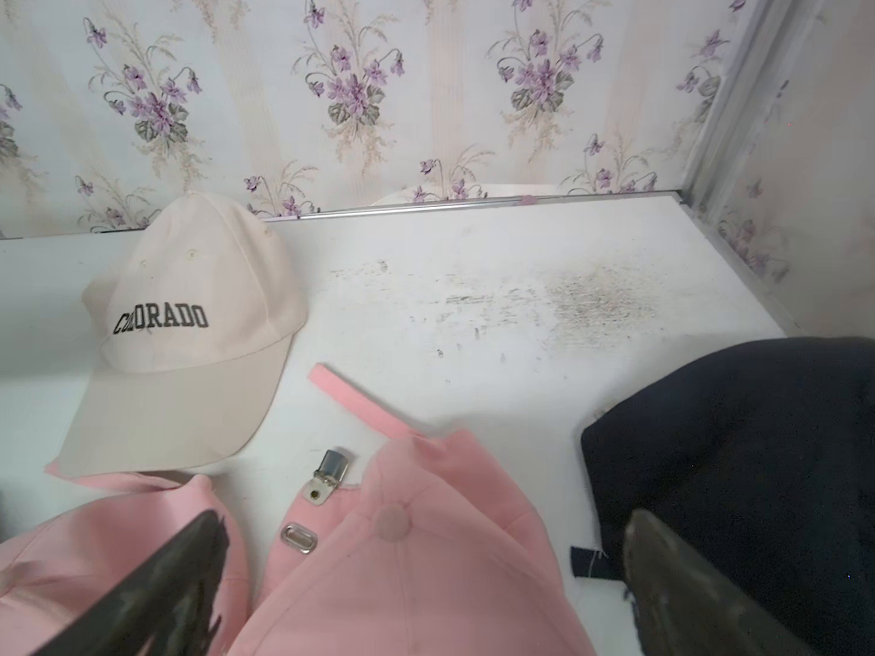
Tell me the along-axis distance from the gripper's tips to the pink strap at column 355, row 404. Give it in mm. Roughly 190 mm.
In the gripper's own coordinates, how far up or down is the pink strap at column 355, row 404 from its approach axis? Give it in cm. Down by 12.1 cm.
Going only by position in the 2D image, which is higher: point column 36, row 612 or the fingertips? The fingertips.
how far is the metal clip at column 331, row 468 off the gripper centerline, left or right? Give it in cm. Left by 6.2 cm.
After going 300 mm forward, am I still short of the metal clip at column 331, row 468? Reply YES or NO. NO.
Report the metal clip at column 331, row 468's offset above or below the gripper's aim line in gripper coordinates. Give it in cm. Down by 13.6 cm.
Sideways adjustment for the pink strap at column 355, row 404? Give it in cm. Left by 5.1 cm.
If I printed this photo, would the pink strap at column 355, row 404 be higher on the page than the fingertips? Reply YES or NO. YES.
